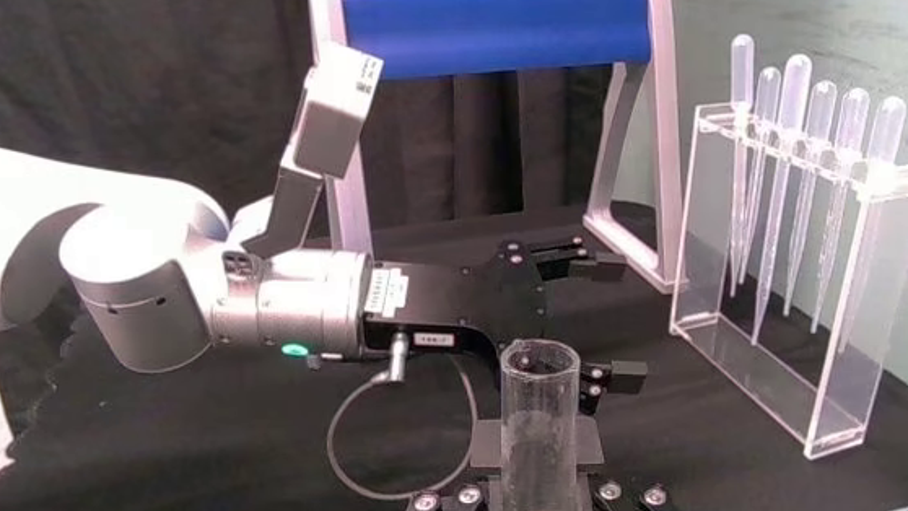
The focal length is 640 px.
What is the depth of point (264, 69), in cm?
110.4
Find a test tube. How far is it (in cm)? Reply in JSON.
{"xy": [539, 366], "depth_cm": 14.6}
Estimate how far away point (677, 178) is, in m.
0.573
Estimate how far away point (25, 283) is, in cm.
33.2
